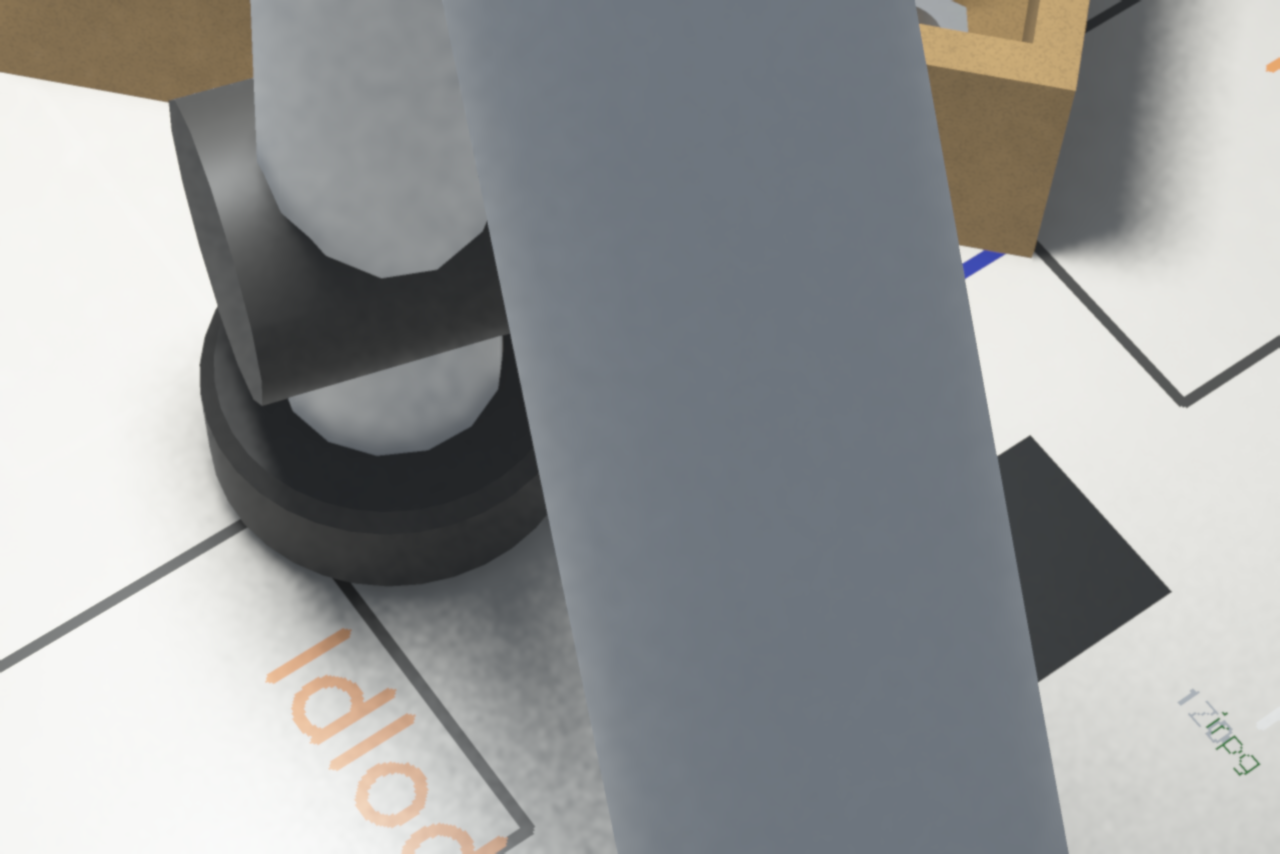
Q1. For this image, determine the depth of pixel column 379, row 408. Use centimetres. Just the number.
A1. 72.1

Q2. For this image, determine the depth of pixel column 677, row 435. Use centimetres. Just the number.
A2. 34.7

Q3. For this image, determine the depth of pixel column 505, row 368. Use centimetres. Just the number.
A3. 75.4

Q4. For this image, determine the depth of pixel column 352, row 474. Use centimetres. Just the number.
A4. 73.7

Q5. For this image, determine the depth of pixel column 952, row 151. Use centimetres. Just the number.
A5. 78.5

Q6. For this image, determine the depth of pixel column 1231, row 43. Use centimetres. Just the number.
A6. 85.9

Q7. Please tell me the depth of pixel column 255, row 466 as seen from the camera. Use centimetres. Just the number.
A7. 73.8

